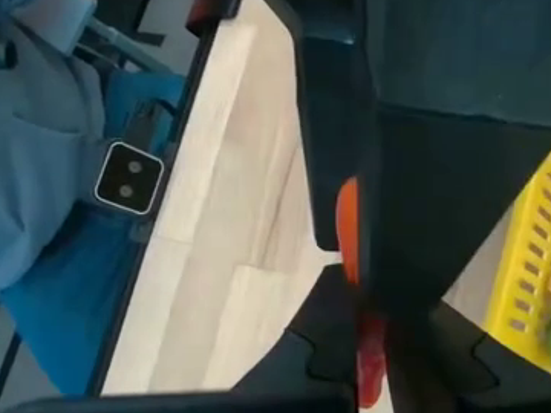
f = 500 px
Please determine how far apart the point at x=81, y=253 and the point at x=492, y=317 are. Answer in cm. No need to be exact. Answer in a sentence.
The 3D distance between the point at x=81, y=253 and the point at x=492, y=317 comes to 76 centimeters.

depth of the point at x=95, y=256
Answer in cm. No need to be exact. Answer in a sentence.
The camera is separated from the point at x=95, y=256 by 82 centimeters.

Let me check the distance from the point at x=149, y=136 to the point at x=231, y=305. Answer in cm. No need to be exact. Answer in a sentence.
The 3D distance between the point at x=149, y=136 and the point at x=231, y=305 comes to 15 centimeters.

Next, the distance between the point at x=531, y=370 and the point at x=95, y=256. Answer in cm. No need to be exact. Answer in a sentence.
The estimated distance from the point at x=95, y=256 to the point at x=531, y=370 is 82 centimeters.

